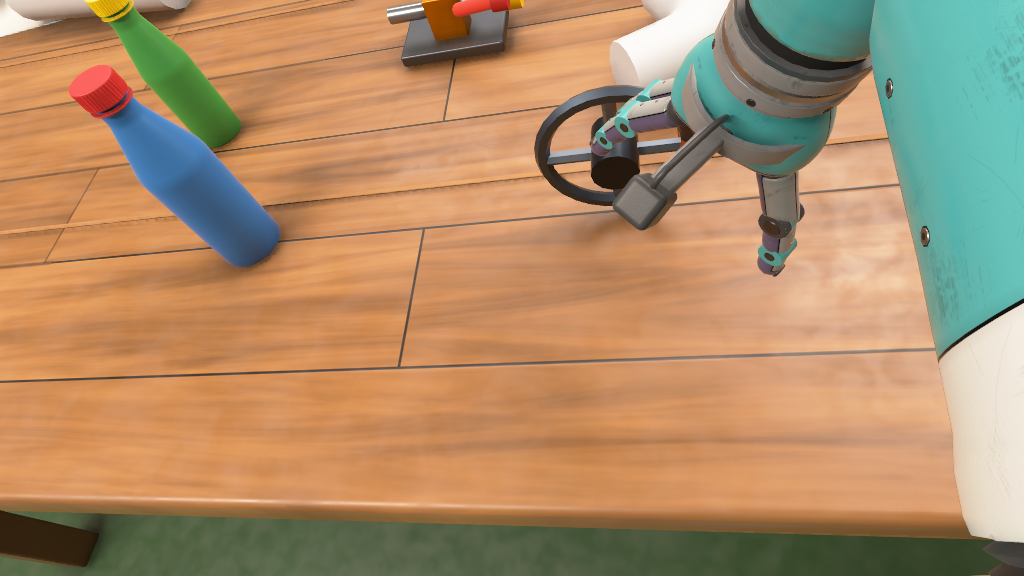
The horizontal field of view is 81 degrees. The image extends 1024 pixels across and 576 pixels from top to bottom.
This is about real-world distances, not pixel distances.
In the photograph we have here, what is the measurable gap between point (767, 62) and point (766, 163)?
0.06 m

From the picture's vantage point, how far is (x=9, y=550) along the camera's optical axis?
1130 millimetres

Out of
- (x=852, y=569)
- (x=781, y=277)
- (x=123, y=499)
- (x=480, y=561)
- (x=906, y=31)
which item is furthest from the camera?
(x=480, y=561)

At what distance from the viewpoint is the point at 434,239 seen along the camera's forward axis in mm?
540

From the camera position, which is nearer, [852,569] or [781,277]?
[781,277]

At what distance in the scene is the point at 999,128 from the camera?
0.10m

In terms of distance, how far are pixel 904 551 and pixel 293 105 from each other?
1124mm

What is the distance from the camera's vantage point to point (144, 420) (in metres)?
0.51

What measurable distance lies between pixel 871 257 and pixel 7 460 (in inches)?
28.64

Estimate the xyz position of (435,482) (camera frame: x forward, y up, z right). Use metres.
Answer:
(0.420, -0.137, -0.054)

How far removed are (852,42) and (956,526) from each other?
298 millimetres

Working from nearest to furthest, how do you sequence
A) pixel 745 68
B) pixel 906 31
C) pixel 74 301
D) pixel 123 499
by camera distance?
1. pixel 906 31
2. pixel 745 68
3. pixel 123 499
4. pixel 74 301

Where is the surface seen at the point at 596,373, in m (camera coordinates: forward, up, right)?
(0.435, -0.062, 0.062)

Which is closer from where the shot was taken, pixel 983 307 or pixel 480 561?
pixel 983 307

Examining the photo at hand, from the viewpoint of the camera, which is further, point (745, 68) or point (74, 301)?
point (74, 301)

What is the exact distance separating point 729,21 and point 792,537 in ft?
3.34

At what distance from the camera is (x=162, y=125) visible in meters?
0.46

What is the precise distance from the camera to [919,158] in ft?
0.39

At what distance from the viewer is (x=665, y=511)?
1.236ft

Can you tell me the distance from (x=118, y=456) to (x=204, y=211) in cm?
21.5

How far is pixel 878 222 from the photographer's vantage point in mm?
447

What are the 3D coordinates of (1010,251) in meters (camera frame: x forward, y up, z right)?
(0.098, 0.006, 0.082)

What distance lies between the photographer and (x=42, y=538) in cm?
119.1
